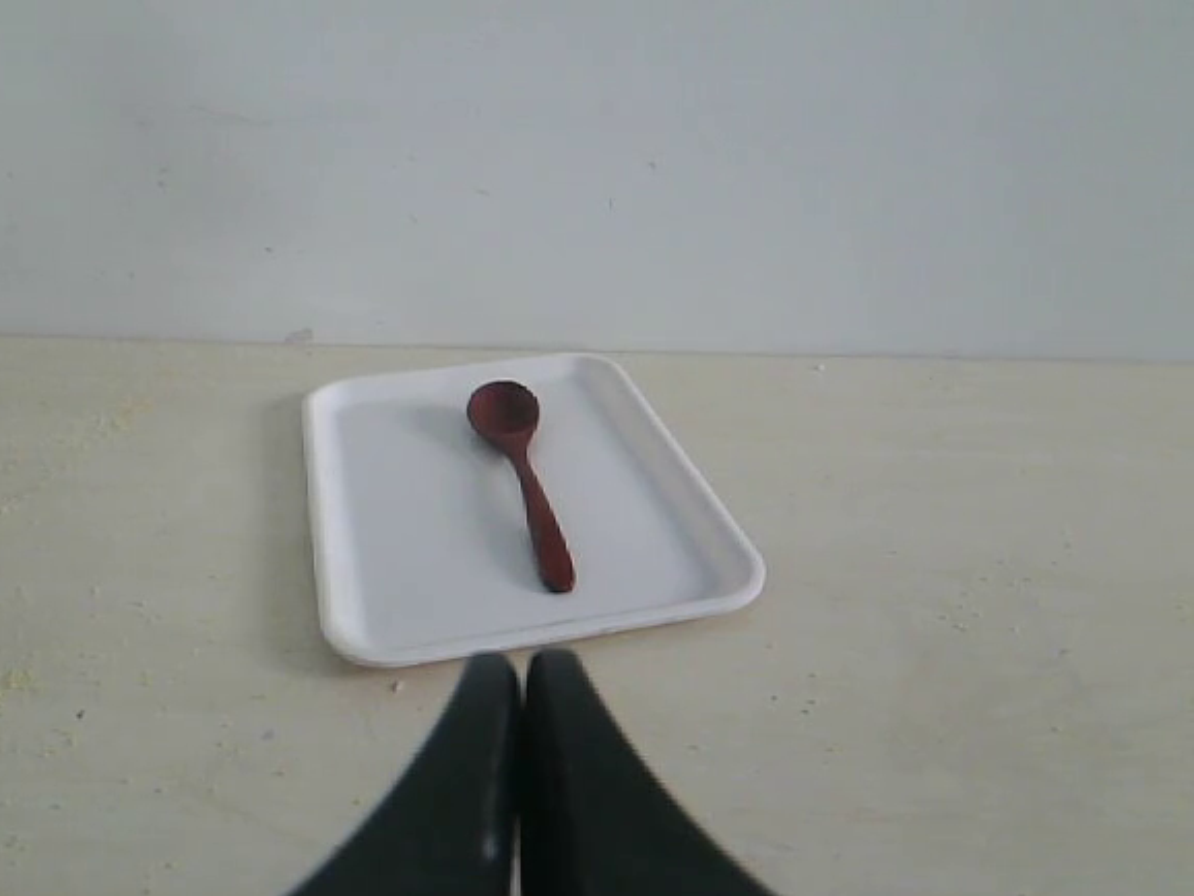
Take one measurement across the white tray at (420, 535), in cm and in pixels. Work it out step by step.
Real size ≈ 19.6 cm
Edge pixels: (313, 531), (702, 479)
Size in the image = √((702 − 313)² + (531 − 479)²) = 392 px
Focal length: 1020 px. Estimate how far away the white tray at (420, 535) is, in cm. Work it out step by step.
Depth = focal length × real size / size in the image = 1020 × 19.6 / 392 = 51.0 cm
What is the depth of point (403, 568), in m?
0.473
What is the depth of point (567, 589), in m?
0.453
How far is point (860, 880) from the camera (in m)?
0.328
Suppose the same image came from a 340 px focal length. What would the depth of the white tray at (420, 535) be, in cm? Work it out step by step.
Depth = focal length × real size / size in the image = 340 × 19.6 / 392 = 17.0 cm
